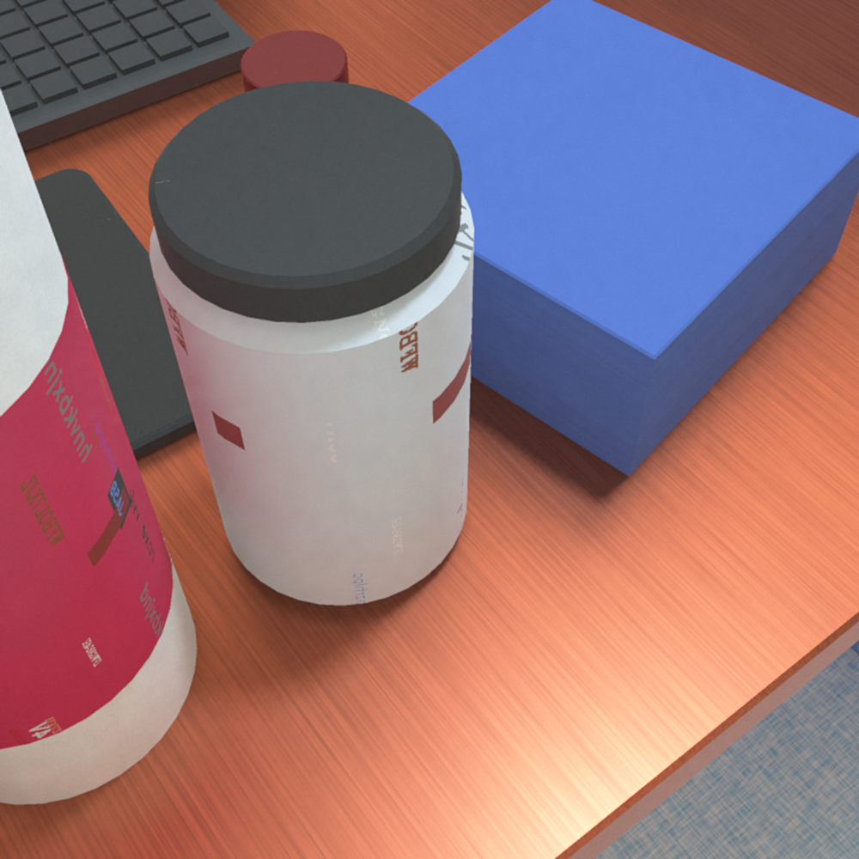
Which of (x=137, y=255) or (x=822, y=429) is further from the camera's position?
(x=137, y=255)

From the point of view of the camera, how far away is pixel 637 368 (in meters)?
0.356

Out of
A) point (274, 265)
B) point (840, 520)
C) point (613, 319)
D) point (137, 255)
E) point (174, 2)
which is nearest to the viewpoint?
point (274, 265)

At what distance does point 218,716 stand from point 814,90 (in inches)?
15.40

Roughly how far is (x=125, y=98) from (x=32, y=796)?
0.320 meters

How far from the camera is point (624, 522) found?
0.385 m

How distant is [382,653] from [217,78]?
12.19 inches

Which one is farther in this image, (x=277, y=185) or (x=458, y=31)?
(x=458, y=31)

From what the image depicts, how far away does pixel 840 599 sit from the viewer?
366mm

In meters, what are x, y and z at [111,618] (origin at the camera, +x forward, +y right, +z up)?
(0.285, -0.080, -0.047)

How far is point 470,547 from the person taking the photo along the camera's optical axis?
38.0 cm

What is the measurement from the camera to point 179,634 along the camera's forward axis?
33.4 centimetres

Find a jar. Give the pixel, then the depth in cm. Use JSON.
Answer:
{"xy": [322, 331], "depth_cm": 26.5}

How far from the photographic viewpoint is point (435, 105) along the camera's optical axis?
16.71 inches

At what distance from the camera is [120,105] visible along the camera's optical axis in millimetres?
518

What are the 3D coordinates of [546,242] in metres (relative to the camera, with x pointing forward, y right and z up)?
(0.378, 0.039, 0.062)

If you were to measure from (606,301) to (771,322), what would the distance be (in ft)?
0.360

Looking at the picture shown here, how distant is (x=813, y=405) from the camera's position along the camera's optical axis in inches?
16.36
